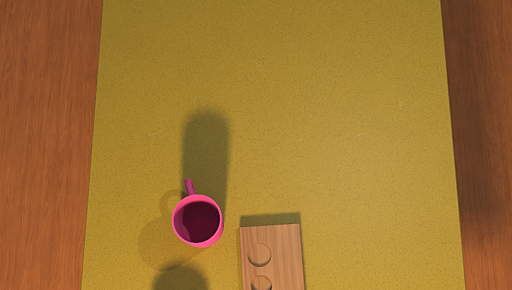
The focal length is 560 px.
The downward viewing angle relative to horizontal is 76°.
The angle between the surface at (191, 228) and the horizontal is 0°.
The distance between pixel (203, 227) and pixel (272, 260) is 12 centimeters.
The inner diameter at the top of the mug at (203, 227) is 7 centimeters.
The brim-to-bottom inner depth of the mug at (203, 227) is 8 centimeters.
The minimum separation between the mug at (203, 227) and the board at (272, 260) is 2 centimeters.
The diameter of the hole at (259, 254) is 4 centimeters.
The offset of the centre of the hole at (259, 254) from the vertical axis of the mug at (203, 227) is 10 centimeters.
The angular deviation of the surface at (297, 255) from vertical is 90°.
